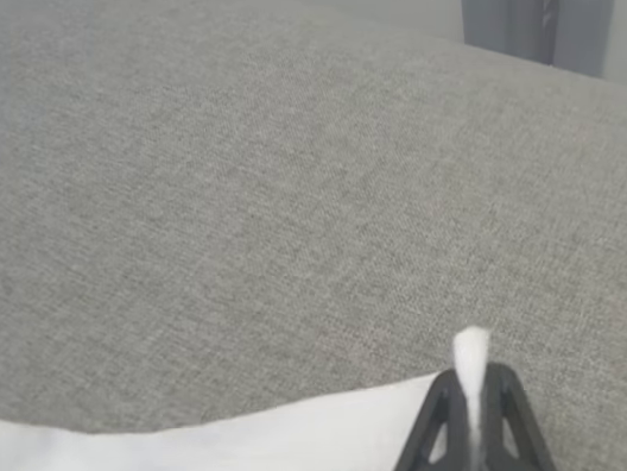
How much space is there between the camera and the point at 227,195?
0.19 metres

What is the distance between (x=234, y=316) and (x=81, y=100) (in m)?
0.12

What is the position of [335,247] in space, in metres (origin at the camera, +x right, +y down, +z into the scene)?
(0.006, 0.004, 0.172)

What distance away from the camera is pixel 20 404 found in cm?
16.1

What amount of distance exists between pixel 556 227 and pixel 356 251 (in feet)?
0.20

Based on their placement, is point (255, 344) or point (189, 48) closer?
point (255, 344)

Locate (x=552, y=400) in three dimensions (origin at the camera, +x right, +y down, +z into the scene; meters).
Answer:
(0.057, 0.040, 0.132)

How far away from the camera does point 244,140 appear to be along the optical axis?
0.682ft

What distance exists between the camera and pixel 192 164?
20.4 centimetres

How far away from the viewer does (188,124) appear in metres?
0.22

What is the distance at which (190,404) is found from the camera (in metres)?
0.15

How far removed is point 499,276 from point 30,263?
13.2cm

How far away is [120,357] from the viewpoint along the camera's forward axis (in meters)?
0.16

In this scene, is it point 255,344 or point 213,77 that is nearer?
point 255,344

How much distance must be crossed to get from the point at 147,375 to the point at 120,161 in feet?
0.27

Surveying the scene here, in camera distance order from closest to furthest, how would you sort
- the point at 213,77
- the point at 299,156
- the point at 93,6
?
the point at 299,156
the point at 213,77
the point at 93,6

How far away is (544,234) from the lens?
0.17 meters

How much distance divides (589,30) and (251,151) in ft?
1.07

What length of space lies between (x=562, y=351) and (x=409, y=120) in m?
0.09

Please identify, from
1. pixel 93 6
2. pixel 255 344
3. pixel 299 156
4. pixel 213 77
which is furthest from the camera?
pixel 93 6

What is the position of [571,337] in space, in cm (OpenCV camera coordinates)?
(6.7, 2.6, 14.2)

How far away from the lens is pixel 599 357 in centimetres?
13.7

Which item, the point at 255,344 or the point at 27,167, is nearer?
the point at 255,344
